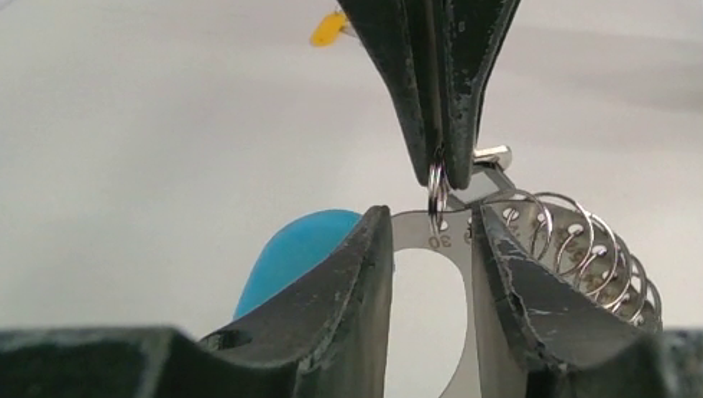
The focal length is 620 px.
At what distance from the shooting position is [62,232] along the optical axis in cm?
44.5

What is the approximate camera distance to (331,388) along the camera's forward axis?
0.067 metres

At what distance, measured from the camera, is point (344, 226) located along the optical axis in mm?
179

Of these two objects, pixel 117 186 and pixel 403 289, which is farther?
pixel 117 186

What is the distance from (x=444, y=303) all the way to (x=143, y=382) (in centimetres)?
32.6

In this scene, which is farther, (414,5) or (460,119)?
(460,119)

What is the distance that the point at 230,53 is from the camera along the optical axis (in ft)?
1.856

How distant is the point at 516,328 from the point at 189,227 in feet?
1.224

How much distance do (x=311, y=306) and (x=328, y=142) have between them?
377 millimetres

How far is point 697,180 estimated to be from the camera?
377 millimetres

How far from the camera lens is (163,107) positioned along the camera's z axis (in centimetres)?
52.5

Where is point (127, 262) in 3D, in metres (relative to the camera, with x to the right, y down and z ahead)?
(-0.138, 0.038, 0.416)

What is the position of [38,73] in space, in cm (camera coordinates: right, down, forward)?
(-27.7, -11.4, 58.9)

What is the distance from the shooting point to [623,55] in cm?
47.8

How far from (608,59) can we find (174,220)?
35.2cm

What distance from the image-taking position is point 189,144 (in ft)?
1.597

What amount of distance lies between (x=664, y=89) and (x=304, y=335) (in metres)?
0.448

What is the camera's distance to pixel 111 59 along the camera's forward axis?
58.8cm

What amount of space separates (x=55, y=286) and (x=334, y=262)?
354 mm

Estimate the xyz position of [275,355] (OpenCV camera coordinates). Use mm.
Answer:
(-8, 17, 70)

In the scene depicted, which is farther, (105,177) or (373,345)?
(105,177)

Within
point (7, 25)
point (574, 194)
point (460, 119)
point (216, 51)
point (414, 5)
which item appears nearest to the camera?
point (414, 5)

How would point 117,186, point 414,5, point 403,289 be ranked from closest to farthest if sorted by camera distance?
1. point 414,5
2. point 403,289
3. point 117,186
